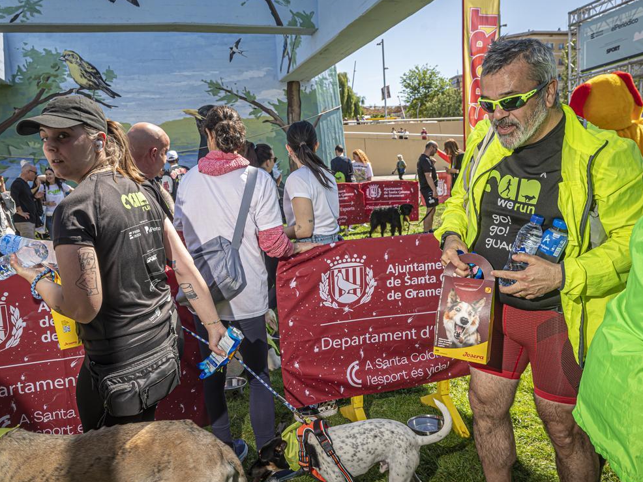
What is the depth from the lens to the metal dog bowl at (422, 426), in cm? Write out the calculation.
Edge pixels: (406, 423), (443, 423)
Actual size parallel to the image plane ≈ 26.4 cm
Size in the image = 443 - 406 = 37 px
Focal length ≈ 460 px
Distance from the camera = focal length × actual size / size in the image = 460 × 26.4 / 37 = 328.2 cm
